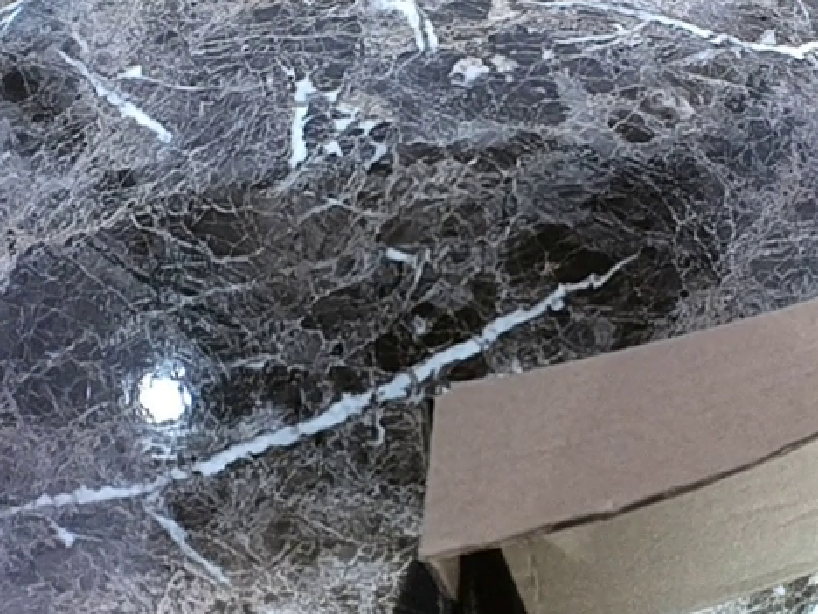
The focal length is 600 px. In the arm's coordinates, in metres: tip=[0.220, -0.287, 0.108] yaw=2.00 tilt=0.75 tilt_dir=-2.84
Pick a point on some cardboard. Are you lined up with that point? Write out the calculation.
Cardboard: at (663, 478)
Going straight down, the gripper lands at: (466, 553)
Error right in the image: about 0.026 m
Error up in the image: about 0.013 m
Image right, in the arm's axes = (cos(yaw), sin(yaw)) = (cos(2.00), sin(2.00)) = (-0.416, 0.909)
Image up, in the arm's axes = (-sin(yaw), cos(yaw)) = (-0.909, -0.416)
Move = error right * image right + error up * image up = 0.026 * (-0.416, 0.909) + 0.013 * (-0.909, -0.416) = (-0.023, 0.018) m
Goal = tip + move = (0.220, -0.287) + (-0.023, 0.018) = (0.197, -0.269) m
Length of the move = sqrt((-0.023)^2 + 0.018^2) = 0.029 m
Lined up (within 0.02 m)? 0.029 >= 0.02, so no
